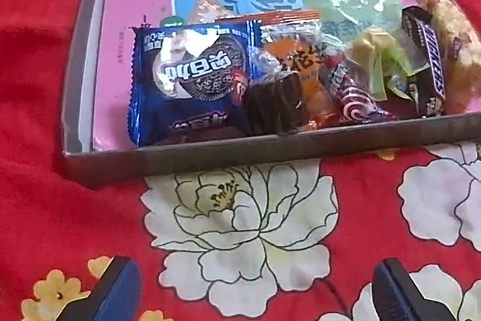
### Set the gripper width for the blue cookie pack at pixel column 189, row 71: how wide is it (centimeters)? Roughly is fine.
Around 6 centimeters.

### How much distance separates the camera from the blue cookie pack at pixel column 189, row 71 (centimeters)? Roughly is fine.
Around 19 centimeters.

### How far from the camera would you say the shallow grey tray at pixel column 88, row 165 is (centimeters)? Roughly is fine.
Around 19 centimeters.

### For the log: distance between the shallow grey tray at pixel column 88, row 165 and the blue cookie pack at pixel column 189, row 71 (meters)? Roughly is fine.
Around 0.07 meters.

